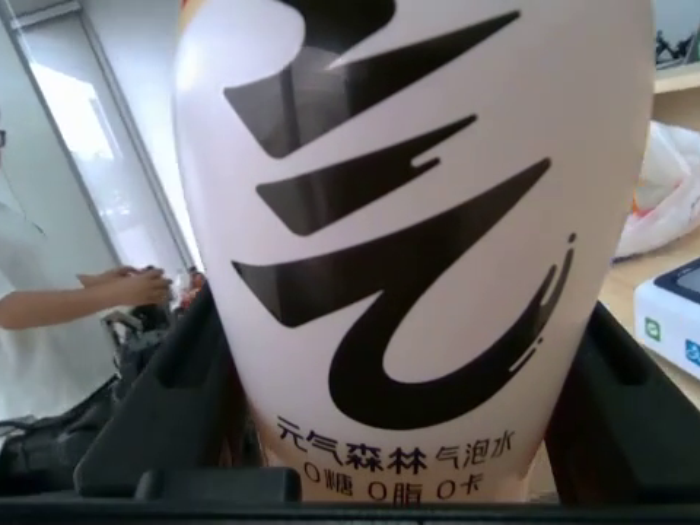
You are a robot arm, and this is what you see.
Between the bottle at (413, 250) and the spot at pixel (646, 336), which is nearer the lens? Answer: bottle at (413, 250)
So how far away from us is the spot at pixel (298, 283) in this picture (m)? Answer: 0.063
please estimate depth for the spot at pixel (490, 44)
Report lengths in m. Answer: 0.049
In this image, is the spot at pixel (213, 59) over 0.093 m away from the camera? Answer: No.
